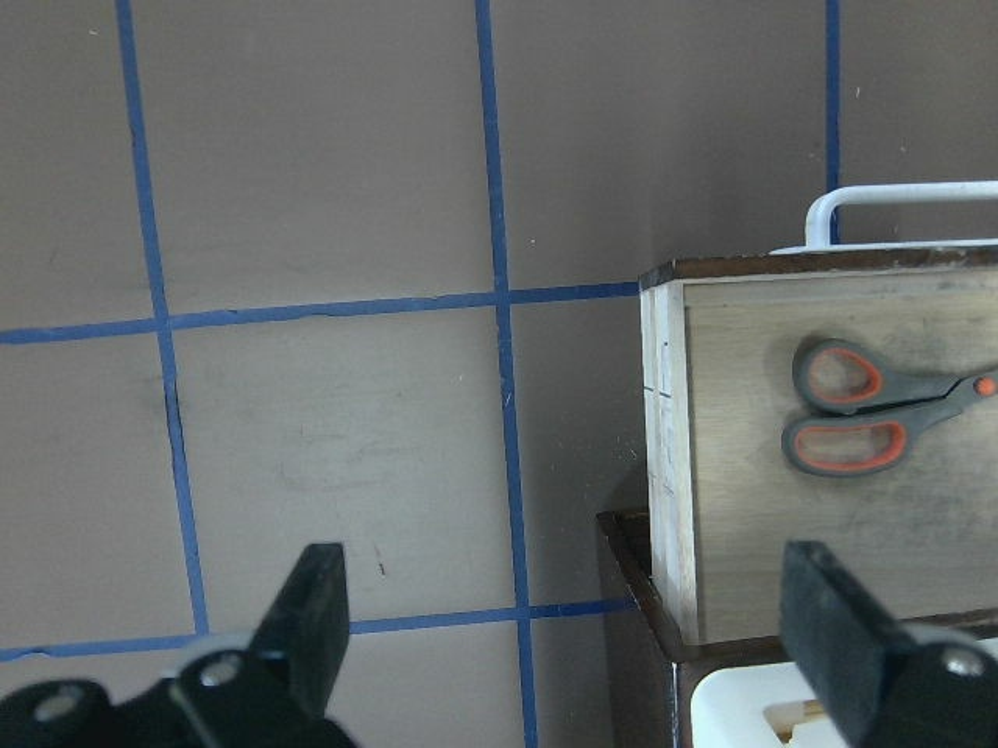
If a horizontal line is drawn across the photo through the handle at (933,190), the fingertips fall below it.
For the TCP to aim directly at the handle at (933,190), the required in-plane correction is 19.9 cm to the right and 8.5 cm up.
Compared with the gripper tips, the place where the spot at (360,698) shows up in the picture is lower.
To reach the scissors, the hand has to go right.
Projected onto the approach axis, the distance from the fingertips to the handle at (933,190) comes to 23.9 cm.
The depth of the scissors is 41.0 cm.
